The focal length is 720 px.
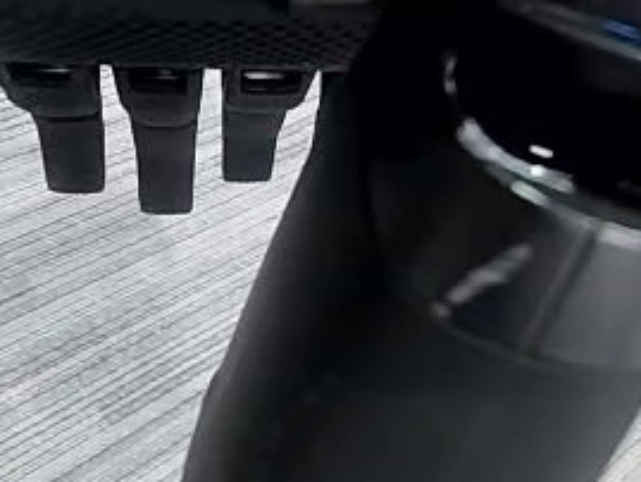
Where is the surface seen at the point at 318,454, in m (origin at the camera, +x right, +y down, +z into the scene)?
(0.000, 0.019, 0.066)

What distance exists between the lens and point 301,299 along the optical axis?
0.065m

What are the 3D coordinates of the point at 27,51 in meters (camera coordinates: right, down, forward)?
(-0.035, -0.022, 0.081)

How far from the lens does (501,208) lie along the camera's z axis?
55 millimetres

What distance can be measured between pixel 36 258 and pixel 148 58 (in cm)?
51.3

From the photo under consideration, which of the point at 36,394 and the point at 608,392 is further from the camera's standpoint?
the point at 36,394

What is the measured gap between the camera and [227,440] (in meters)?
0.073

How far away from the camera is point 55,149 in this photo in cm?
15.6

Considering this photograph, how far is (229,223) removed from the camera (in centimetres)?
64.5

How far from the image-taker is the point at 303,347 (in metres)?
0.065

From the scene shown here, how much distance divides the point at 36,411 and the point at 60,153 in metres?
0.450

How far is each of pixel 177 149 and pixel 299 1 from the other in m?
0.099

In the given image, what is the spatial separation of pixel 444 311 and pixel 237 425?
26 millimetres

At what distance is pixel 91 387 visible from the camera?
572mm

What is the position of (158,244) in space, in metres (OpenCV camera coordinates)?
(-0.140, 0.003, 0.608)

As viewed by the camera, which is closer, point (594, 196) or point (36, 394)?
point (594, 196)

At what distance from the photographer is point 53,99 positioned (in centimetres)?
12.6

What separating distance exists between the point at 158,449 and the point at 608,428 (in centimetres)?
57.9

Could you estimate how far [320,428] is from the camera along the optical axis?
65 mm

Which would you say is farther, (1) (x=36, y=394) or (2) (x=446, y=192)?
(1) (x=36, y=394)

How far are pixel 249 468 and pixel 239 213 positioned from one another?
58.6 centimetres
